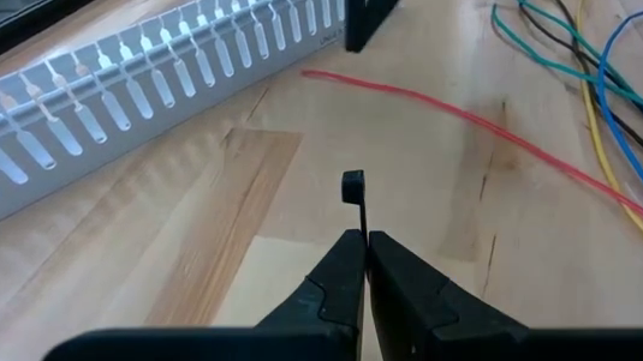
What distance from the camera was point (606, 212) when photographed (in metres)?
0.157

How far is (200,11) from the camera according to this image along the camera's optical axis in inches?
10.63

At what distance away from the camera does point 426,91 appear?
0.769 feet

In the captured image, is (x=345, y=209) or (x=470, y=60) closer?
(x=345, y=209)

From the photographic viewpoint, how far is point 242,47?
0.248m

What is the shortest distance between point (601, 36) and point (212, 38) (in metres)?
0.251

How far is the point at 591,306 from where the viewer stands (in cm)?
13.3

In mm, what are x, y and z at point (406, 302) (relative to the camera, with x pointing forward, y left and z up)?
(68, -15, -22)

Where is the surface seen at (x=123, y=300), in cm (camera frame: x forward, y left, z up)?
(16.4, 8.3, -5.0)

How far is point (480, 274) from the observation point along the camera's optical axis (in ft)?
0.487

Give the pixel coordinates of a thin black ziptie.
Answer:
(355, 193)

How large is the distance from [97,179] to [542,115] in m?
0.246

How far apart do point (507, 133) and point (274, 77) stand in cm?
15.6

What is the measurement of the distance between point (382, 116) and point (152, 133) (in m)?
0.139

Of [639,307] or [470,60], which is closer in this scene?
[639,307]

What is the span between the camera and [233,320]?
0.149m

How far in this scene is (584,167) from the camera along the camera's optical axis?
0.574 ft

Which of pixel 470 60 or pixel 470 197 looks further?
pixel 470 60
